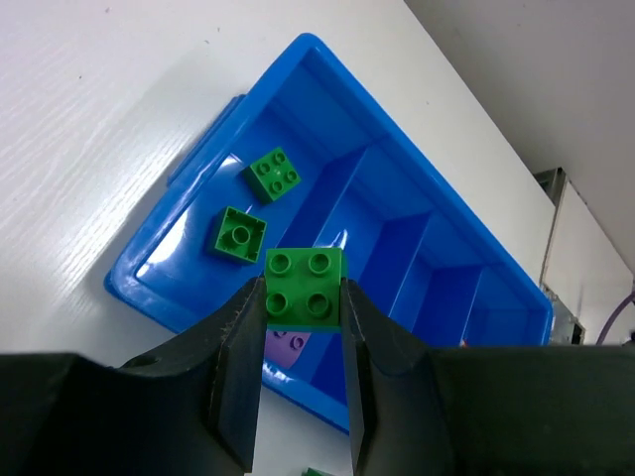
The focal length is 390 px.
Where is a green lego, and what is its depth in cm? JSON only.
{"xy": [272, 176], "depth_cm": 28.7}
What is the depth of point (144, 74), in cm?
26.5
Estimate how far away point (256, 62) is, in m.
0.319
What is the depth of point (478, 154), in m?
0.492
